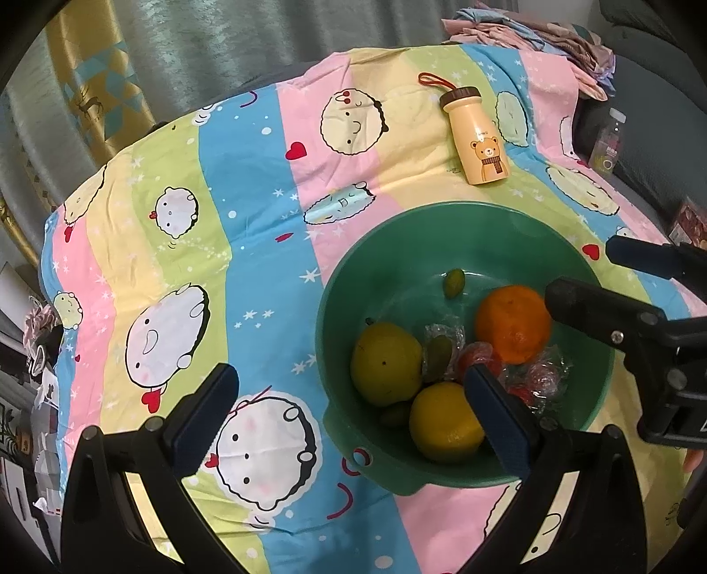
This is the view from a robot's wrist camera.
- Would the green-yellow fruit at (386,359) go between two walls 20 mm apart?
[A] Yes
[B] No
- [B] No
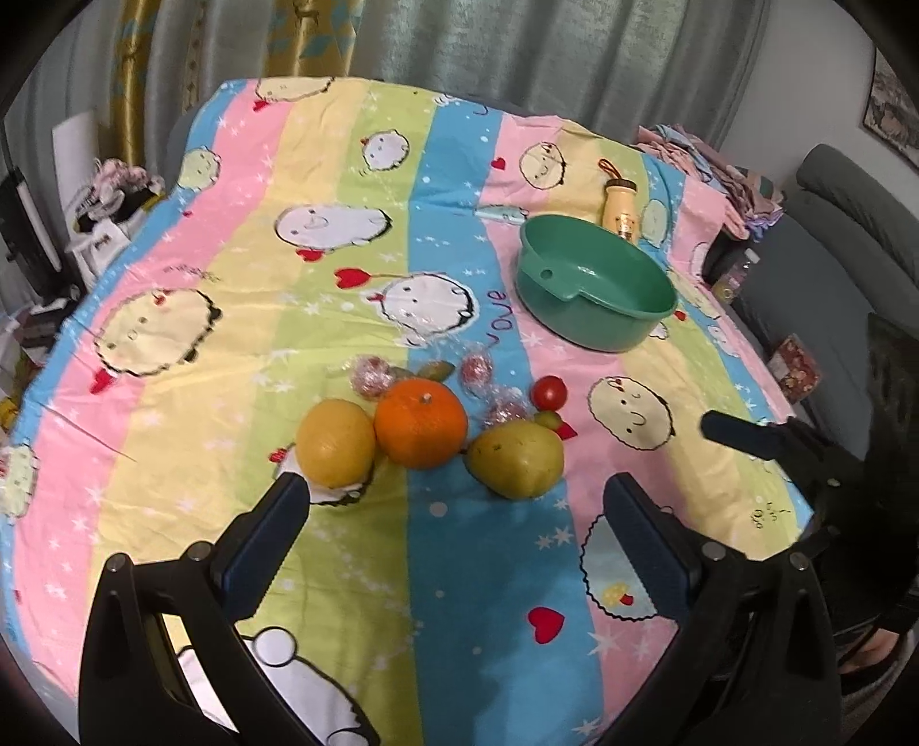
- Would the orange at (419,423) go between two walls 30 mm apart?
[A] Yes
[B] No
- [B] No
